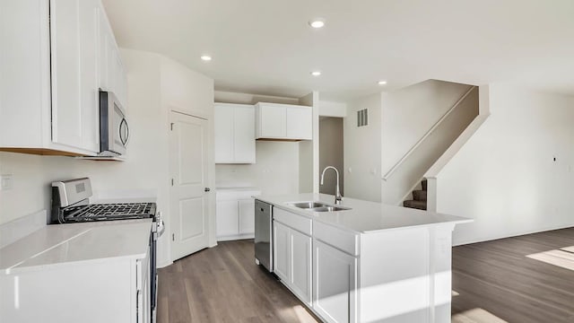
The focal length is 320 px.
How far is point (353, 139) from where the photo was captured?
6.55 m

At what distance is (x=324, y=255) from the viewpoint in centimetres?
240

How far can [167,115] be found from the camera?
13.0ft

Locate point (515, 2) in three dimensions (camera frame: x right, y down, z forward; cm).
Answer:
(184, -128, 254)

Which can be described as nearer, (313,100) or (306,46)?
(306,46)

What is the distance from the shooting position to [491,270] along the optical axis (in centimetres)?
371

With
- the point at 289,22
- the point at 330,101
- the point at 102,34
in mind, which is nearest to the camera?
the point at 102,34

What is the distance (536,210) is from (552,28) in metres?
3.96

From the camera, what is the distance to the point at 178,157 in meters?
4.18

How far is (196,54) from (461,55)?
315 cm

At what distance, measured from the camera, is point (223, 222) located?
5.16 meters

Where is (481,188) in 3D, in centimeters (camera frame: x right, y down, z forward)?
(315, 44, 513)

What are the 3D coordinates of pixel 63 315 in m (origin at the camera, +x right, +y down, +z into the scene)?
(-0.90, 0.62, 1.26)

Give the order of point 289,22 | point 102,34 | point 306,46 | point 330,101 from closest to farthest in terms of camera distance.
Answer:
point 102,34 < point 289,22 < point 306,46 < point 330,101

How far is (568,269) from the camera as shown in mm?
3711

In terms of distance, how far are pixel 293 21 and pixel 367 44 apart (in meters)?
0.99

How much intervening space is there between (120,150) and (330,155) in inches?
246

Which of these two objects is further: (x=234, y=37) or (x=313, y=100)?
(x=313, y=100)

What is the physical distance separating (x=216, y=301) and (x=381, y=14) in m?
2.97

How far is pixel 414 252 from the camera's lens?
7.15 ft

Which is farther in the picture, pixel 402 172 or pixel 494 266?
pixel 402 172

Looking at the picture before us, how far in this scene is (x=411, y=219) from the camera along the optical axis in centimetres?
230

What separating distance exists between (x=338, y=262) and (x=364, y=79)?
3419 millimetres
